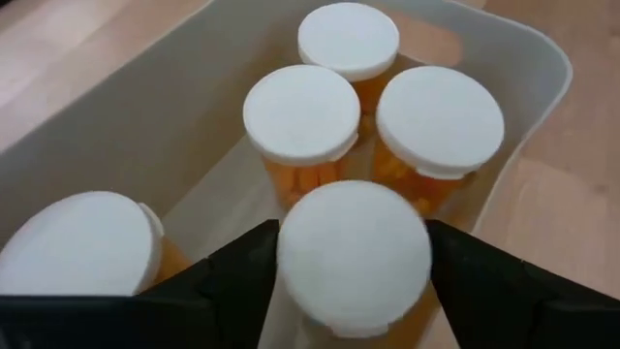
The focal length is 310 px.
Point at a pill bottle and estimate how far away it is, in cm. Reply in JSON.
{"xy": [302, 102], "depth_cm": 12.1}
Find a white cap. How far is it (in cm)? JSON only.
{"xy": [347, 35], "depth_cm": 13.7}
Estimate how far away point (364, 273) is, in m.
0.085
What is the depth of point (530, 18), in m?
0.261
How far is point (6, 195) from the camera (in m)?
0.106
